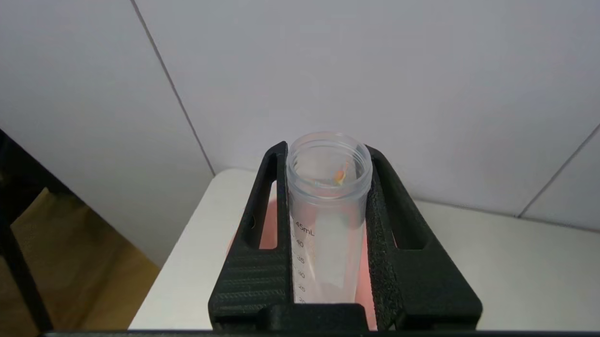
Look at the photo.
What's the range from the camera to the surface at (x=554, y=294) in inches? Answer in a sentence. Answer: The depth is 12.1 inches.
What's the range from the camera to the surface at (x=452, y=319) in inches? Answer in a sentence. Answer: The depth is 2.5 inches.
What's the range from the camera to the surface at (x=581, y=259) in inches? Answer in a sentence. Answer: The depth is 12.8 inches.
What's the range from the camera to the surface at (x=122, y=28) in inches? Answer in a sentence. Answer: The depth is 11.5 inches.
What's the range from the camera to the surface at (x=38, y=214) in inches? Answer in a sentence. Answer: The depth is 60.2 inches.
What's the range from the camera to the surface at (x=116, y=166) in inches? Answer in a sentence. Answer: The depth is 20.6 inches.
Depth reading at the surface at (x=483, y=9) in inches? Tell me briefly. Answer: 8.2 inches, roughly.
